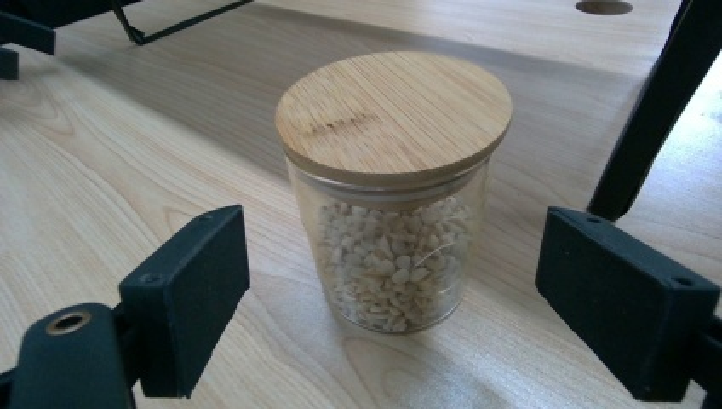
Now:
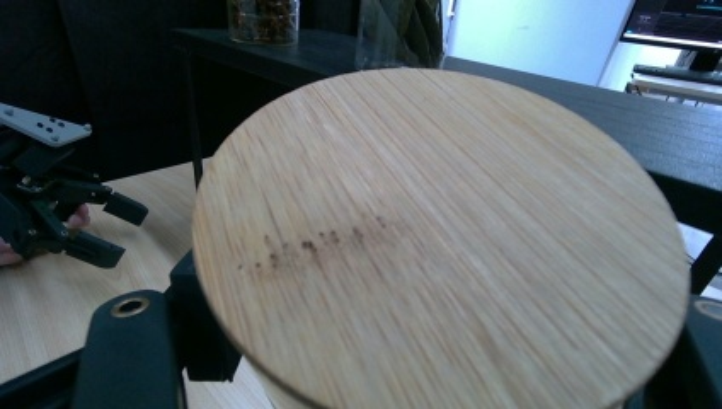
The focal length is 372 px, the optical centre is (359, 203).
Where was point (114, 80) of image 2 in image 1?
out of view
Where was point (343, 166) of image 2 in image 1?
moved
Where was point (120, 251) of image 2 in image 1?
[9, 56]
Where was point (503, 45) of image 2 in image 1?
out of view
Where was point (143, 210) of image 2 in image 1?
[48, 32]
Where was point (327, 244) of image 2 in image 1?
moved
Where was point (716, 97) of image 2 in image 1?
out of view
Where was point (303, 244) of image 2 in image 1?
moved
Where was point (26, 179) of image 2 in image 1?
out of view
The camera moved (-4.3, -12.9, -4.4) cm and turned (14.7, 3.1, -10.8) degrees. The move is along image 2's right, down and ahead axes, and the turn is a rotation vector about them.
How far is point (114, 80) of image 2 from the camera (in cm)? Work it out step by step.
Same point in image 1: out of view, so can't triangulate
Estimated depth ~ 110.5 cm
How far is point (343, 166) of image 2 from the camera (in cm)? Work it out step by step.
Same point in image 1: it moved, so can't triangulate
Estimated depth ~ 7.0 cm
